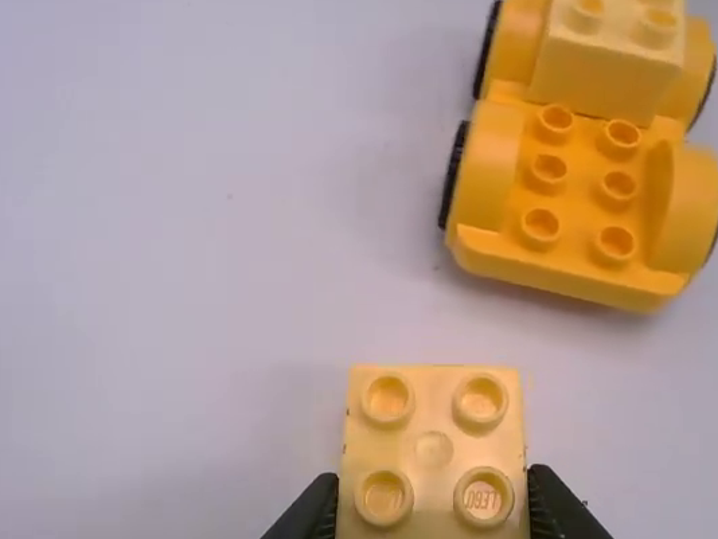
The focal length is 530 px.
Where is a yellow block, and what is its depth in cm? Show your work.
Position in the image: (586, 209)
Edge pixels: (458, 171), (717, 229)
Size in the image = √((717 - 458)² + (229 - 171)²) = 265 px
True size ≈ 5.5 cm
Distance = focal length · true size / size in the image = 530 · 5.5 / 265 = 11.0 cm
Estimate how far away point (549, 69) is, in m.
0.123
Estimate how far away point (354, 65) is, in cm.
16.2
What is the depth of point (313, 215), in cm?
13.6
